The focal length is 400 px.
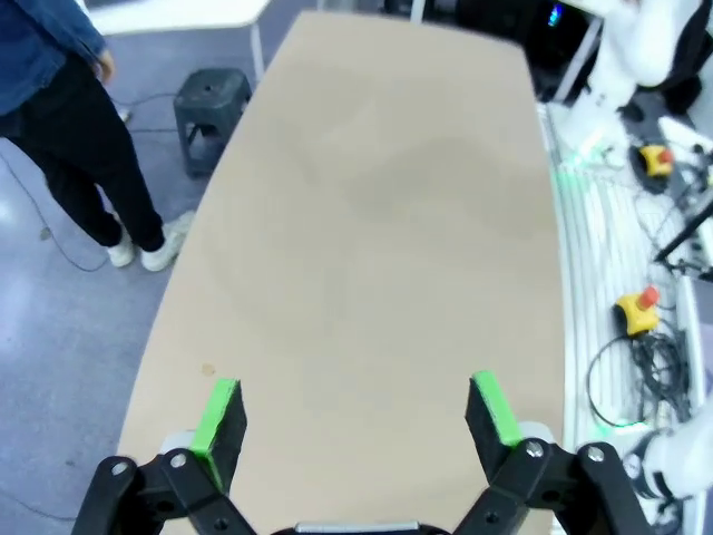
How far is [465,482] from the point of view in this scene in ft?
1.503

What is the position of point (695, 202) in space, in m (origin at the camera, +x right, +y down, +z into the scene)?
(0.962, -0.207, 0.836)

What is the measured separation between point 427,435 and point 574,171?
0.774m

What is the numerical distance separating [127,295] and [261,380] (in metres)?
1.263

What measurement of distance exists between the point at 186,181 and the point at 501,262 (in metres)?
1.584

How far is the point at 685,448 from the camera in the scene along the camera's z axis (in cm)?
37.6

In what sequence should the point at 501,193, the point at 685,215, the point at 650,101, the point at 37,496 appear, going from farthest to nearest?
the point at 650,101
the point at 37,496
the point at 685,215
the point at 501,193

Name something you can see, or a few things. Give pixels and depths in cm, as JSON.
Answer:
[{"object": "bare beige tabletop", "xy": [390, 223], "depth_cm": 62.4}, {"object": "dark stool", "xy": [213, 106], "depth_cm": 138.5}]

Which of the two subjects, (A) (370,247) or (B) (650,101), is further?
(B) (650,101)

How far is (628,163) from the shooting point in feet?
3.003

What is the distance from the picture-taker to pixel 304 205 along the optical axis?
0.631 meters

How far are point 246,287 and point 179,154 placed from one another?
1.566m

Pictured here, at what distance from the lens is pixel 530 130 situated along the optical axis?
0.750 meters

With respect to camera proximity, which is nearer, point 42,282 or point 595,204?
point 595,204

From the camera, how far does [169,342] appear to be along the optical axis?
521 mm

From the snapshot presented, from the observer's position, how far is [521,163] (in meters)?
0.705

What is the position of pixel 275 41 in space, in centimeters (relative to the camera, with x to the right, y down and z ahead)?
(-51.1, -150.7, 227.8)

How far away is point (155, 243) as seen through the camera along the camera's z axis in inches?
57.06
